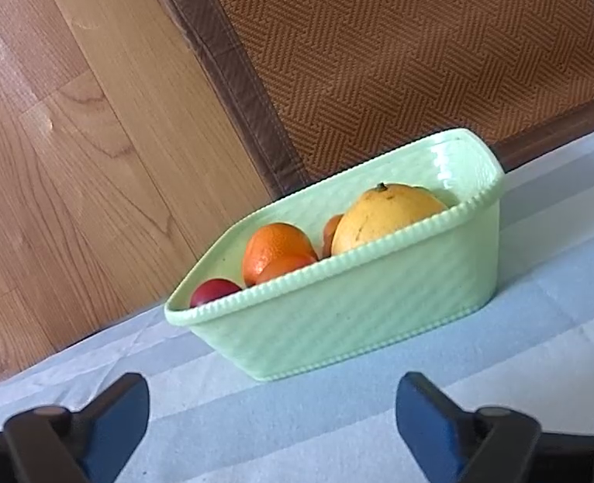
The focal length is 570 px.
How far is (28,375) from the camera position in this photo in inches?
19.98

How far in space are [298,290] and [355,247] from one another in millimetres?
32

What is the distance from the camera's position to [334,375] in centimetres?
25.5

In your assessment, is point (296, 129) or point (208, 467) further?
point (296, 129)

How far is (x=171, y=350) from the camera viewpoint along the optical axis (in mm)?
381

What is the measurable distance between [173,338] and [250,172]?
0.171 m

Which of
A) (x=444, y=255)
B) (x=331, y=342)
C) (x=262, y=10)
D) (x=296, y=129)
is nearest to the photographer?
(x=444, y=255)

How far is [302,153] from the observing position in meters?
0.494

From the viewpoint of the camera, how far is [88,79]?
47.9 centimetres

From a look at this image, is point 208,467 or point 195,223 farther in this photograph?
point 195,223

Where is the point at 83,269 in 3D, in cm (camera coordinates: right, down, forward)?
(-20.5, 2.6, 53.2)

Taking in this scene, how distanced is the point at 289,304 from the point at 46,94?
14.39 inches

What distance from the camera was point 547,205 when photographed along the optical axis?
0.311m

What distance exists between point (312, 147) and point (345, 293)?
27.4 cm

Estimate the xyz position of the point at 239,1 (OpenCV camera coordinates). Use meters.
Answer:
(-0.046, -0.196, 0.443)

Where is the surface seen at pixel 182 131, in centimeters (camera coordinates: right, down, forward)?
(-10.0, -9.7, 49.6)

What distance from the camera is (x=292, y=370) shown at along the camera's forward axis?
0.885 ft

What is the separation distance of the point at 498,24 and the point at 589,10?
0.101 meters

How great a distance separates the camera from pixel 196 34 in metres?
0.452

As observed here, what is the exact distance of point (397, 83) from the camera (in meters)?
0.474

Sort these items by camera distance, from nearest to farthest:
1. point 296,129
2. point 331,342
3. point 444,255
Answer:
1. point 444,255
2. point 331,342
3. point 296,129

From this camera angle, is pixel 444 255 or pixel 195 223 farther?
pixel 195 223

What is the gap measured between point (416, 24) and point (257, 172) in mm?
189
